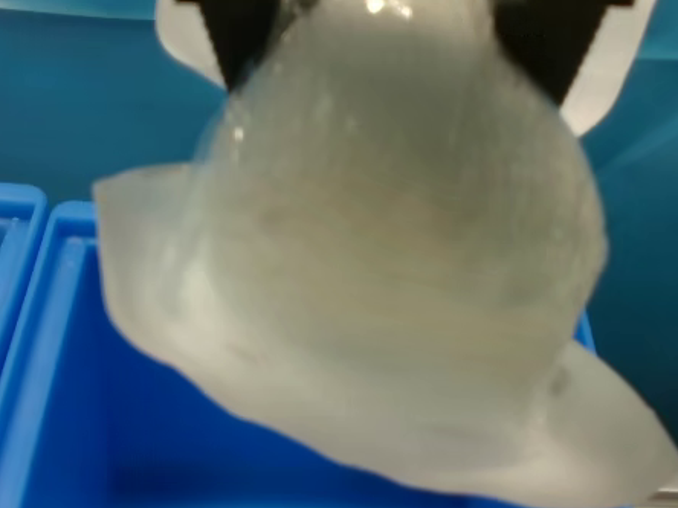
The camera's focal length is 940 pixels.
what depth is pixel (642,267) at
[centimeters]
52.0 centimetres.
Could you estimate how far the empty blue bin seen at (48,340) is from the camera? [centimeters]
24.3 centimetres.
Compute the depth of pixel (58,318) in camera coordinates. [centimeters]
24.9 centimetres.
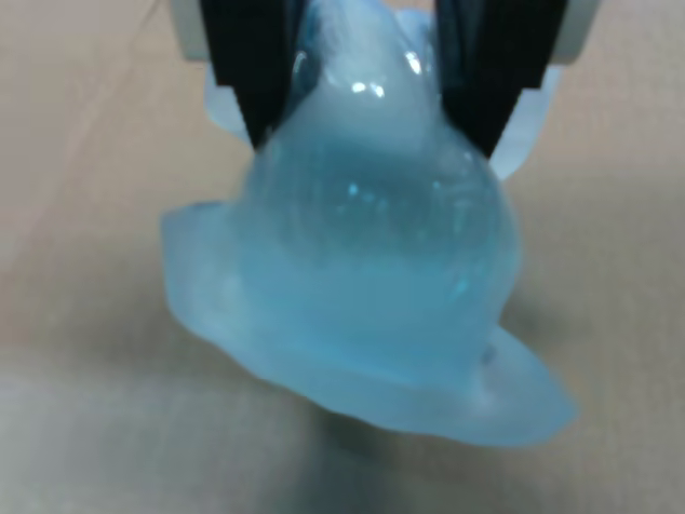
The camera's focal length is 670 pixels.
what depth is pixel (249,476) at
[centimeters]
12.2 centimetres.
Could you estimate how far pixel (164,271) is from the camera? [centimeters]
14.4 centimetres.
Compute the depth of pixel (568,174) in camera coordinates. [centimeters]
16.8 centimetres.
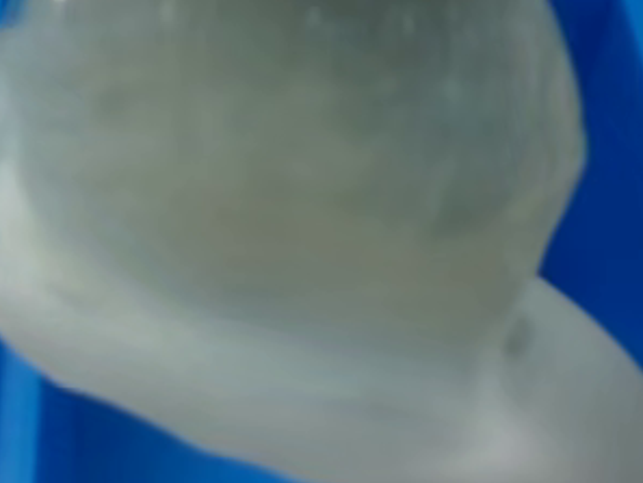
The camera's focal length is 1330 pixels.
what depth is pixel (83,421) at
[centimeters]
37.0 centimetres.
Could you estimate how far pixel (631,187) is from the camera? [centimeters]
31.1 centimetres.
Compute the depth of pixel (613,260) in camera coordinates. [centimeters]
32.5 centimetres.
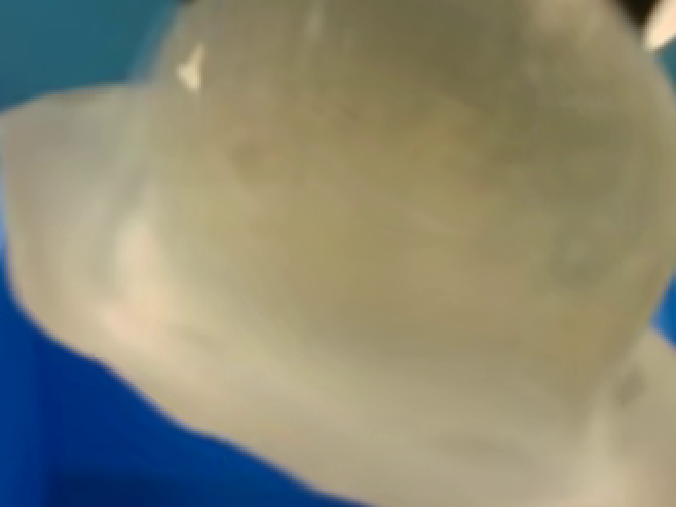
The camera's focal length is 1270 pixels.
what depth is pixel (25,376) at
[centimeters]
30.3 centimetres.
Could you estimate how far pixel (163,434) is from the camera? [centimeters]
34.9 centimetres.
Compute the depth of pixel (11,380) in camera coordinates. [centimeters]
28.5 centimetres.
